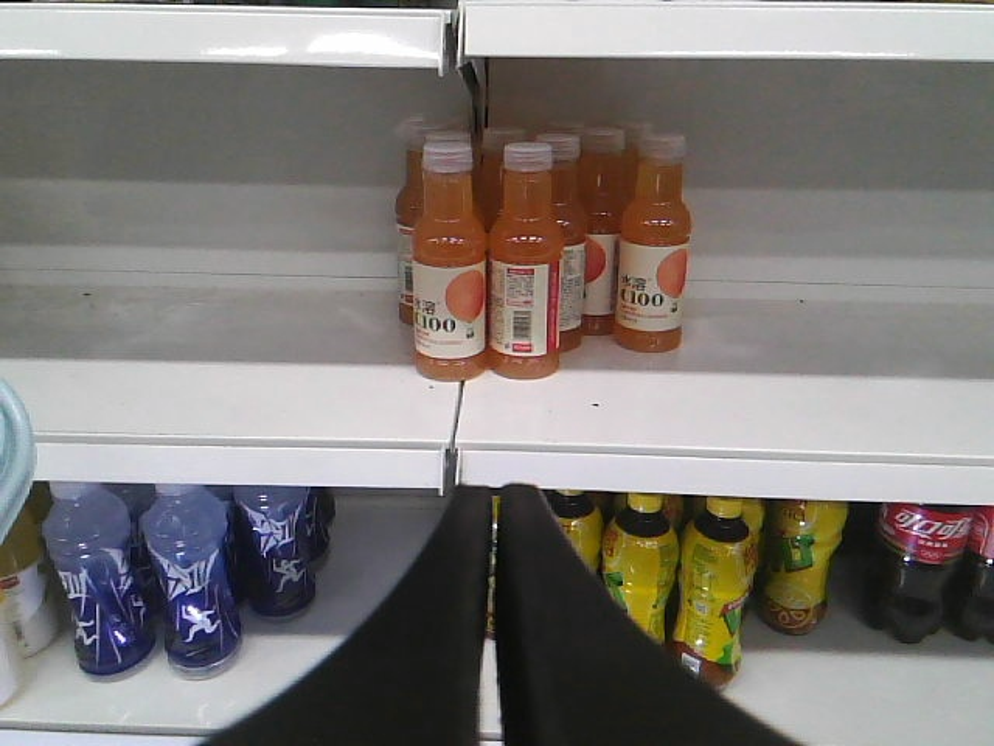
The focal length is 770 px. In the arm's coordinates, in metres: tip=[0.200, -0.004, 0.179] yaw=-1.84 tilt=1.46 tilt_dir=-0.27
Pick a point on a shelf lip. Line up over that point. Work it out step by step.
Shelf lip: at (330, 38)
Going straight down, the gripper lands: below the picture
Offset right in the picture ≈ -0.093 m
Offset up in the picture ≈ 0.391 m
Picture right, in the arm's axes = (cos(yaw), sin(yaw)) = (cos(-1.84), sin(-1.84)) = (-0.266, -0.964)
Picture up, in the arm's axes = (-sin(yaw), cos(yaw)) = (0.964, -0.266)
Move = offset right × picture right + offset up × picture up = -0.093 × (-0.266, -0.964) + 0.391 × (0.964, -0.266) = (0.402, -0.014) m
Target = tip + move = (0.200, -0.004) + (0.402, -0.014) = (0.602, -0.018) m
Length of the move = √(0.402² + (-0.014)²) = 0.402 m
Lined up before the move (within 0.02 m)? 0.402 ≥ 0.02, so no
